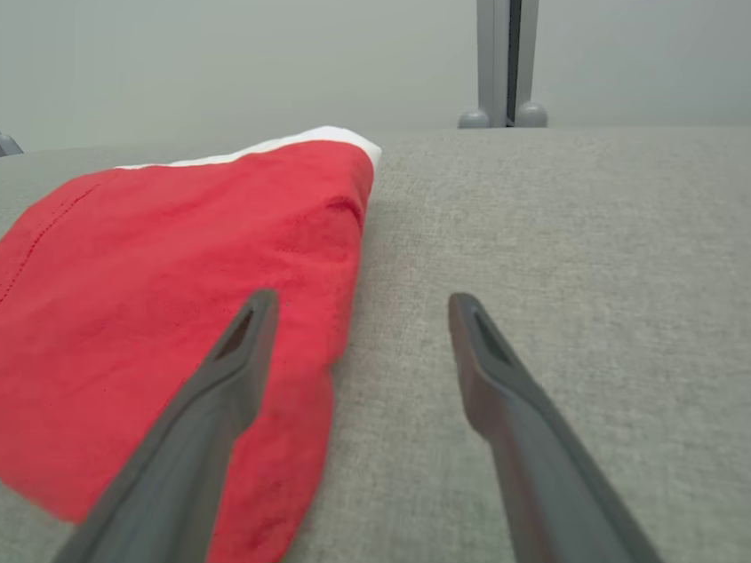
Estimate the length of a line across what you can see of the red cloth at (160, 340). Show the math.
True span ~ 16.0 cm
Opposite edges: (57, 516), (278, 140)
Apparent span = sqrt((278 - 57)**2 + (516 - 140)**2) = 436 px
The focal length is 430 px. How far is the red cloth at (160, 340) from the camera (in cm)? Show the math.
Distance = focal length * true span / apparent span = 430 * 16.0 / 436 = 15.8 cm
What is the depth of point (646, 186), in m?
0.208
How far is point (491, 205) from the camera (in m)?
0.215
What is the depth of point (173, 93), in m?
0.673
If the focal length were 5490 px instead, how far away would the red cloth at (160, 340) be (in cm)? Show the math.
Distance = focal length * true span / apparent span = 5490 * 16.0 / 436 = 201.5 cm
